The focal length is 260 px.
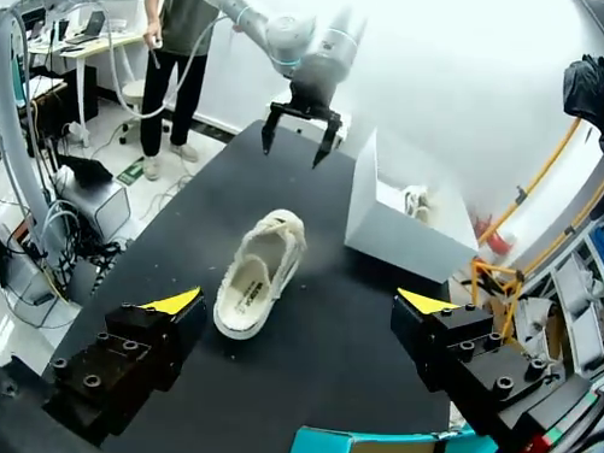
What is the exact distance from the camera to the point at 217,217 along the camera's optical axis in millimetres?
491

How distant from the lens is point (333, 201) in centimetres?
64.1

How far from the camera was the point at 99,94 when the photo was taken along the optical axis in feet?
5.62

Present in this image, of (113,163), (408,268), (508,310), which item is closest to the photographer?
(408,268)

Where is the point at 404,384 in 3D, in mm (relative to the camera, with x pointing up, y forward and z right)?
(-295, 374, 185)

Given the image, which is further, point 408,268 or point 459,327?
point 408,268

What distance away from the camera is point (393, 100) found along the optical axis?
1349 mm

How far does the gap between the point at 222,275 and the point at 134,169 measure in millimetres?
1451

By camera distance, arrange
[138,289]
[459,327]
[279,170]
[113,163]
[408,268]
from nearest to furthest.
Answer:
[459,327]
[138,289]
[408,268]
[279,170]
[113,163]

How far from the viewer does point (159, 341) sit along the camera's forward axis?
67 mm

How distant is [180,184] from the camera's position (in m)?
1.45

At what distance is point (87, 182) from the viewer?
2.865 feet

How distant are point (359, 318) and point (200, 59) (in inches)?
57.21

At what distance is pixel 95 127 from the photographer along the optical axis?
1494mm

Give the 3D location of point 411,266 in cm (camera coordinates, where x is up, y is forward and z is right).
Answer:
(-9.8, 55.3, 25.5)

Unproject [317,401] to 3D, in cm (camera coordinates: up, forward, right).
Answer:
(-27.1, 32.3, 2.4)

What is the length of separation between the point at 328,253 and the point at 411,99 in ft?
4.22

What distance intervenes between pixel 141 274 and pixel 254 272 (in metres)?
0.20

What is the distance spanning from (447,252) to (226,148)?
0.61 m

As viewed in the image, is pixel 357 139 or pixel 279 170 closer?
pixel 279 170

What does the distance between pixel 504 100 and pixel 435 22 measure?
2.129 feet

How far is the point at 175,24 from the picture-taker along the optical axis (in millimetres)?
823

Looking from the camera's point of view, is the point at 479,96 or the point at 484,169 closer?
the point at 479,96
